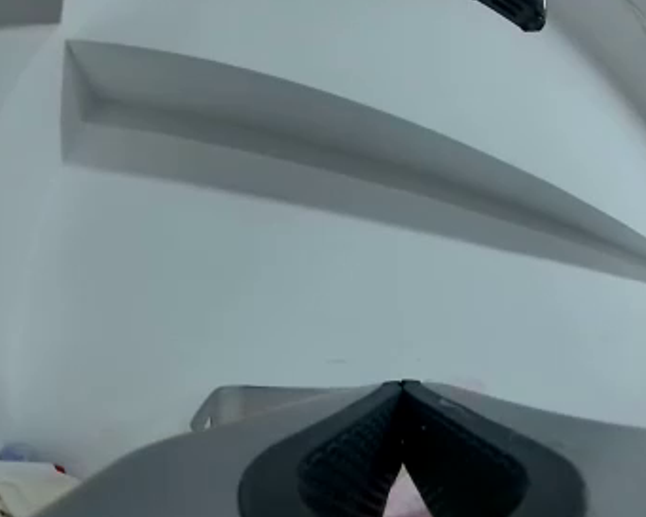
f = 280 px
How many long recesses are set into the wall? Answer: One recess
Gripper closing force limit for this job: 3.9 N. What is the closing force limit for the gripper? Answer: The gripper's closing force limit is 3.9 N.
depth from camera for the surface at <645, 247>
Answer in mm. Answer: 819
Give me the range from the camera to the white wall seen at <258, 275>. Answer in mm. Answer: 511
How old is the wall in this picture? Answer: I can't tell the wall's age from a photo.
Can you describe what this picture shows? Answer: A gripper with black ridged fingertips is in front of a white wall that has a long recess, with some pale items partly visible at the lower left.
